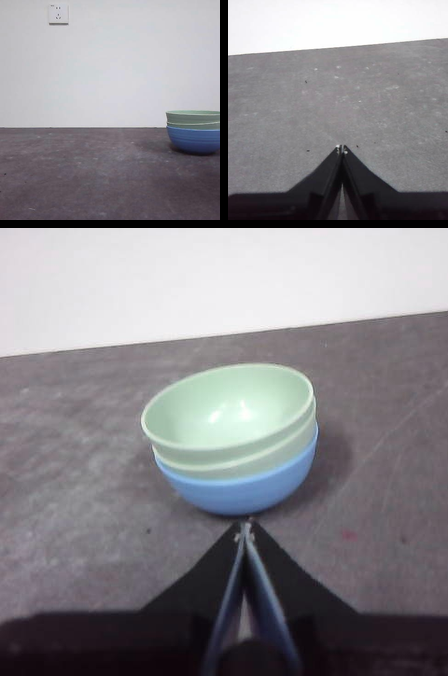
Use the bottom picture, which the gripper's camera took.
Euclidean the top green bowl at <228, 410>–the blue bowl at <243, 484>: 116 mm
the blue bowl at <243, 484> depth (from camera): 293 mm
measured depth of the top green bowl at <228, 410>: 391 mm
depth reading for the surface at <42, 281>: 793 mm
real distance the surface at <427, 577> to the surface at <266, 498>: 117 mm
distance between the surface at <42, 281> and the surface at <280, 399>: 633 mm
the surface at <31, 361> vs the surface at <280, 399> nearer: The surface at <280, 399>
